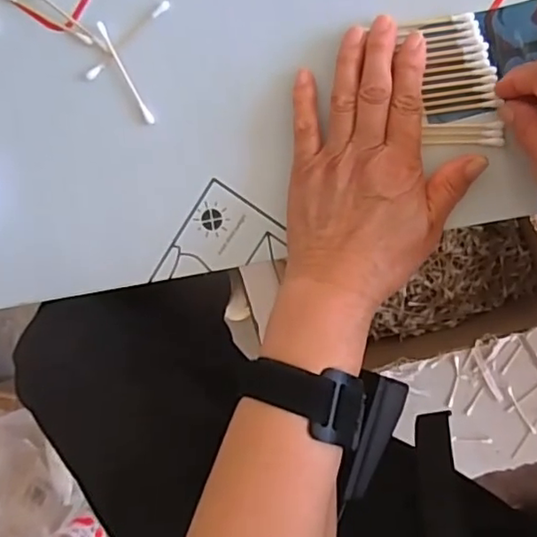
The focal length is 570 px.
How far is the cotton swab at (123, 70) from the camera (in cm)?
37.7
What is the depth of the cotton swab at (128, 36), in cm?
37.5
